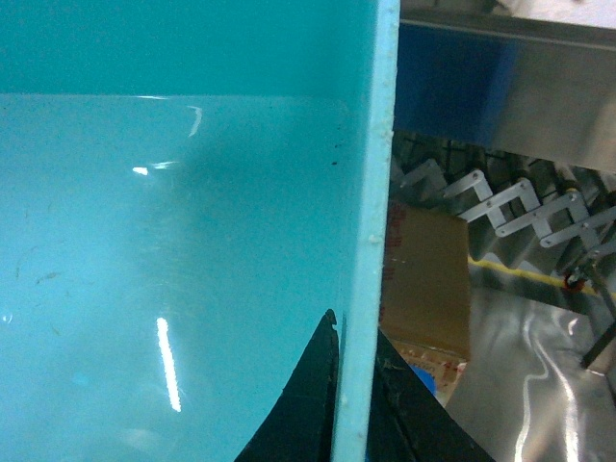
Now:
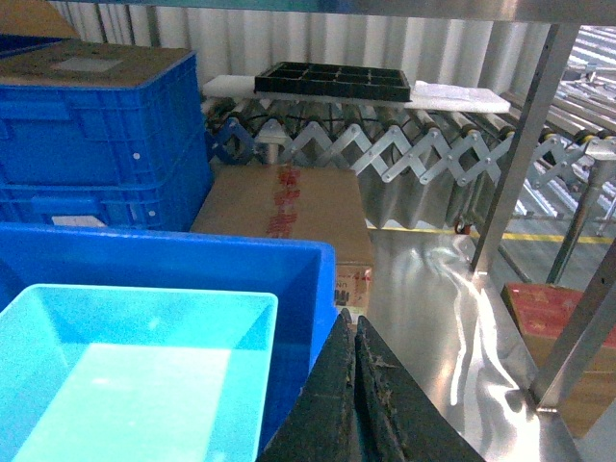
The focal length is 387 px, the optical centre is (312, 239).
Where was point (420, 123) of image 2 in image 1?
[557, 179]
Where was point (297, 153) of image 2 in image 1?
[406, 188]
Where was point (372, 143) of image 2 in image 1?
[493, 193]
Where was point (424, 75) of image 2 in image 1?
hidden
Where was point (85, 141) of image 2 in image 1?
hidden
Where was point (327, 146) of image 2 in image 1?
[441, 187]
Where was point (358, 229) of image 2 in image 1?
[461, 307]
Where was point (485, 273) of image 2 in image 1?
[601, 375]
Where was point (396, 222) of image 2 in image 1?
[495, 257]
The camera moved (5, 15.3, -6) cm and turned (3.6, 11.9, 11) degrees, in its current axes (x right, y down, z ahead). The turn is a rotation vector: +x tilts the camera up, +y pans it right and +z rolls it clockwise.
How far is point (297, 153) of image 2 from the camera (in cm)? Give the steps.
Same point in image 1: (406, 188)
Lens distortion: small
Corrected for the turn = (406, 188) rotated by (-3.6, -11.9, -11) degrees = (315, 205)
Disparity in y = 205 − 153 = 52 px
Pixels from centre = 205 − 239 = -34 px
Depth = (focal length × move down − pixels from centre × move ahead) ÷ disparity = (387 × 15.3 − (-34) × (-6)) ÷ 52 = (5921.1 − 204) ÷ 52 = 5717.1 ÷ 52 = 109.9 cm
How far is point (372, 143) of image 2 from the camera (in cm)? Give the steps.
Same point in image 1: (493, 193)
Lens distortion: small
Corrected for the turn = (493, 193) rotated by (-3.6, -11.9, -11) degrees = (393, 196)
Disparity in y = 196 − 143 = 53 px
Pixels from centre = 196 − 239 = -43 px
Depth = (focal length × move down − pixels from centre × move ahead) ÷ disparity = (387 × 15.3 − (-43) × (-6)) ÷ 53 = (5921.1 − 258) ÷ 53 = 5663.1 ÷ 53 = 106.9 cm
